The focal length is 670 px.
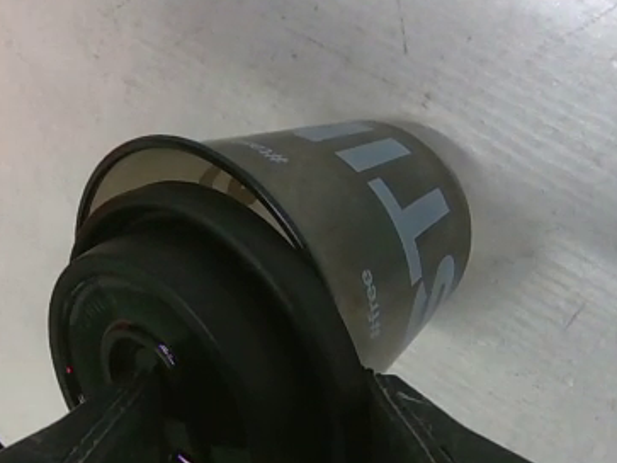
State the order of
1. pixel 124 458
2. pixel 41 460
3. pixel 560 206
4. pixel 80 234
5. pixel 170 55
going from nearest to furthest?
1. pixel 41 460
2. pixel 124 458
3. pixel 80 234
4. pixel 560 206
5. pixel 170 55

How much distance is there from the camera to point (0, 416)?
15.73 inches

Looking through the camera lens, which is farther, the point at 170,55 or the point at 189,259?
the point at 170,55

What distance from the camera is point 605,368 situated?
0.20 meters

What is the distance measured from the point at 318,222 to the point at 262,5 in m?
0.12

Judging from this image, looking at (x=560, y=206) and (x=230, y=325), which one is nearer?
(x=230, y=325)

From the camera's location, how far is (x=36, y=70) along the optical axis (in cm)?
30.1

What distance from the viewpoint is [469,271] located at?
0.22 m

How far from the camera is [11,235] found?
344mm

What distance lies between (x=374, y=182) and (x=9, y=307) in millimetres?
274

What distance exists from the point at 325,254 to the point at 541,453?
0.13 meters

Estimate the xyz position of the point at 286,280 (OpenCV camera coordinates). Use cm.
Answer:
(-0.4, 0.9, 12.5)

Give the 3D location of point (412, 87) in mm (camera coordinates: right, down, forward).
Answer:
(32, -45, 215)

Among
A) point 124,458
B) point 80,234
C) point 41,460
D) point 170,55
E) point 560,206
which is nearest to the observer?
point 41,460

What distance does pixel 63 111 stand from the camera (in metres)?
0.30

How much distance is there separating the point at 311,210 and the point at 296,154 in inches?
0.85

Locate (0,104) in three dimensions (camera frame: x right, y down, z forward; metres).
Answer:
(-0.150, -0.062, 0.320)

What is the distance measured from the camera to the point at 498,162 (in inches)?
8.14

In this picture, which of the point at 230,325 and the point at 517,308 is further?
the point at 517,308

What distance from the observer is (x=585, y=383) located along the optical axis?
0.687 ft

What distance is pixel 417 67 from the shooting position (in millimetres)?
212

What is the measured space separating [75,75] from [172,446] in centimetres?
20.8
